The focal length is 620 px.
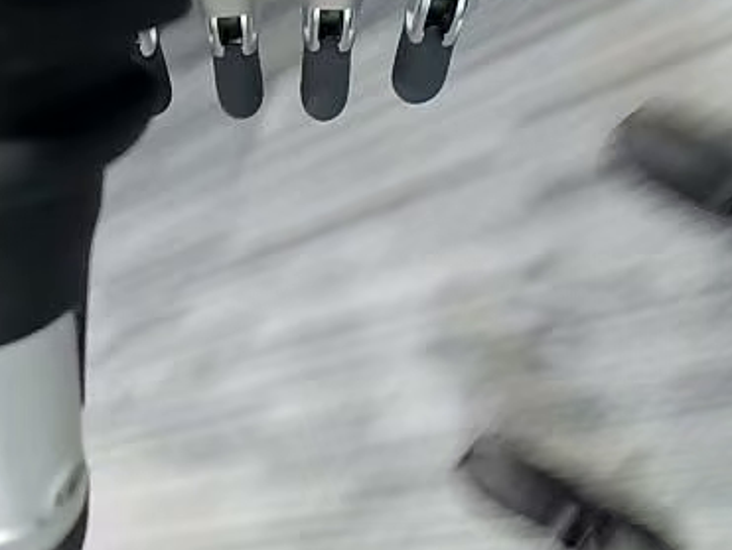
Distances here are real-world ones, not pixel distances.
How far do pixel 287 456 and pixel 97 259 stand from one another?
31.3cm

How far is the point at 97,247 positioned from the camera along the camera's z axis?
0.69 m

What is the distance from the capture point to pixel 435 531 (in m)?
0.60

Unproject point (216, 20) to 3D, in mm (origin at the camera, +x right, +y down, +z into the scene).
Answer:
(-38, -64, 151)

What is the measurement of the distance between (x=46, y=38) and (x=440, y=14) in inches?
5.21

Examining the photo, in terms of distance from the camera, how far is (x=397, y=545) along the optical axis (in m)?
0.61

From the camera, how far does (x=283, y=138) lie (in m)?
0.61

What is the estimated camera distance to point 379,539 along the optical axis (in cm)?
61.5

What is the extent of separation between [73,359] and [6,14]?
0.148 feet

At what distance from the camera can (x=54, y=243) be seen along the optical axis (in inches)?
2.64

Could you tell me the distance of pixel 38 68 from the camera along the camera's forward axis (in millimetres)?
52

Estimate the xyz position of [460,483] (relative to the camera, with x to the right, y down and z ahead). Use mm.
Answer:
(82, 188, 589)

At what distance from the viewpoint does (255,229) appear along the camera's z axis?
2.059 feet

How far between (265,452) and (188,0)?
24.40 inches

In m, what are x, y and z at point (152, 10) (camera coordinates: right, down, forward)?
(-0.023, -0.028, 0.063)

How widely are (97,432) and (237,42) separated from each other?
664mm

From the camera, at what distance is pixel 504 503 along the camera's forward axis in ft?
1.90
